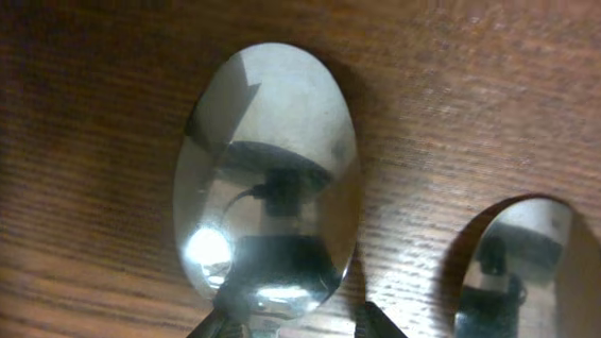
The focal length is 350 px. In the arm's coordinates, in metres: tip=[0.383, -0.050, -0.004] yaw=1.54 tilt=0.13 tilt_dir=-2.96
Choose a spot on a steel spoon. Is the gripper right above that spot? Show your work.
Steel spoon: at (269, 159)
Going straight down, the gripper lands at: (293, 316)
Offset right in the image ≈ -0.005 m
Offset up in the image ≈ 0.045 m
Image right, in the arm's axes = (cos(yaw), sin(yaw)) = (cos(1.54), sin(1.54)) = (0.031, 1.000)
Image up, in the arm's axes = (-sin(yaw), cos(yaw)) = (-1.000, 0.031)
Move = offset right × image right + offset up × image up = -0.005 × (0.031, 1.000) + 0.045 × (-1.000, 0.031) = (-0.045, -0.004) m
New position = tip + move = (0.383, -0.050) + (-0.045, -0.004) = (0.338, -0.054) m
Distance to move = √((-0.045)² + (-0.004)²) = 0.045 m
Lined up (within 0.02 m)? 0.045 ≥ 0.02, so no
